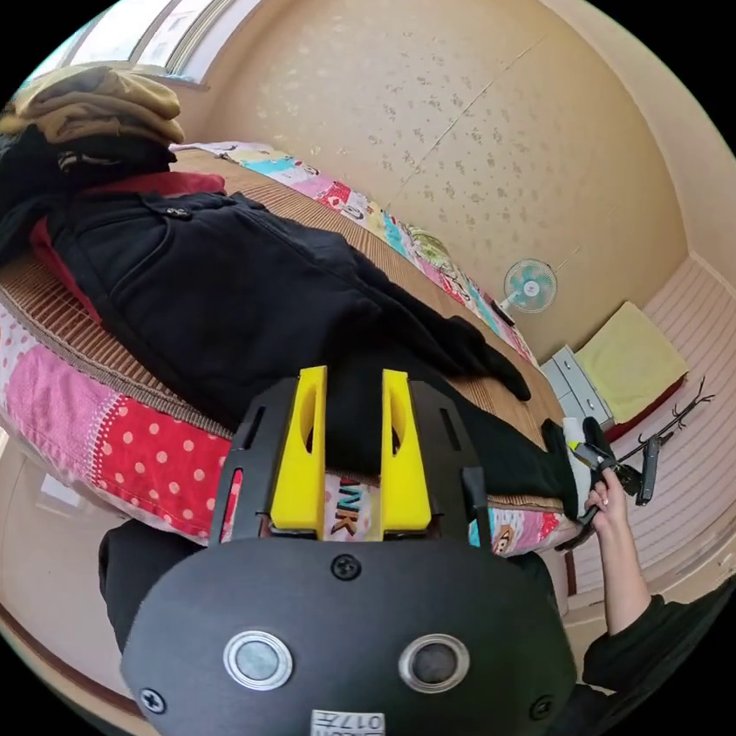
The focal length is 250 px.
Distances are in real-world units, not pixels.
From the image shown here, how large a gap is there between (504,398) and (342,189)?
149.7 centimetres

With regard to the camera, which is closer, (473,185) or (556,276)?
(473,185)

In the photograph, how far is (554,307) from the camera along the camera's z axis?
2019 mm

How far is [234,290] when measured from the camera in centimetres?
21.2

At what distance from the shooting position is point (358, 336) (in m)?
0.33

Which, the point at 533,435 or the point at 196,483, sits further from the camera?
the point at 533,435

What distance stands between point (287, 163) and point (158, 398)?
1.61m

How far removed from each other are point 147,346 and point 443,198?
78.11 inches

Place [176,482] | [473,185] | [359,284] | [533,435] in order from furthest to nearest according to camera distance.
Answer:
[473,185]
[533,435]
[359,284]
[176,482]

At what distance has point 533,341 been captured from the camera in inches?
91.10

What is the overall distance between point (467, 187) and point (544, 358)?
2.07 m

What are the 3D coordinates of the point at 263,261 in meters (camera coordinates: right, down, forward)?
(-0.121, -0.126, 0.257)

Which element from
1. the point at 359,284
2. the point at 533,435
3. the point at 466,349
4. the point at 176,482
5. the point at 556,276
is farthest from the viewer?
the point at 556,276

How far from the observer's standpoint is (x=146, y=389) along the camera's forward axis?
0.16 metres

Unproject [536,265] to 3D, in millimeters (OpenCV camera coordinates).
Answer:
(1265, -770, 1505)

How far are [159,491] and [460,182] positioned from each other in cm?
210.2

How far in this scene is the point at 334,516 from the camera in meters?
0.20

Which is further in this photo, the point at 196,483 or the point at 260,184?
the point at 260,184

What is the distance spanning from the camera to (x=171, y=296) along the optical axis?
16.0cm

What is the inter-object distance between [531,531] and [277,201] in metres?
1.10

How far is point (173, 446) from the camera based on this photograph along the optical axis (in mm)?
151

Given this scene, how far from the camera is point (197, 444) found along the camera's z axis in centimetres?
16.4

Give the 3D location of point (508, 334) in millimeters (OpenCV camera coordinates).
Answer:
(950, -230, 1503)
